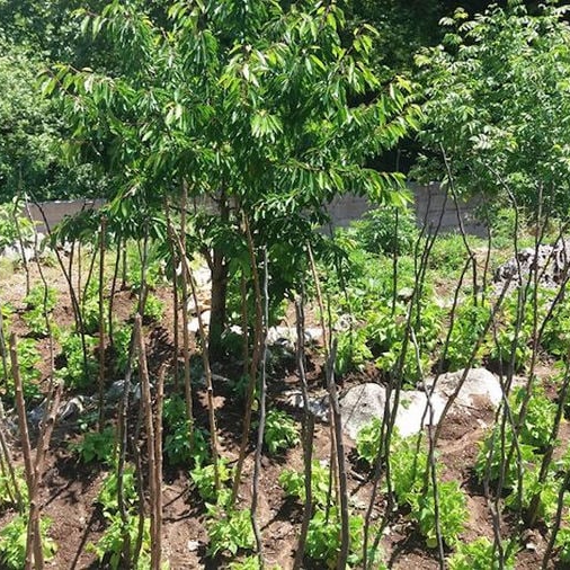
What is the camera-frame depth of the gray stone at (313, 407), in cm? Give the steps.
Edge pixels: (280, 400), (329, 404)
Physical size across the line of sight ≈ 36.4 cm
Apparent size = √((329 - 280)² + (404 - 400)²) = 49 px
Focal length ≈ 740 px
Depth = focal length · physical size / apparent size = 740 · 36.4 / 49 = 549.7 cm
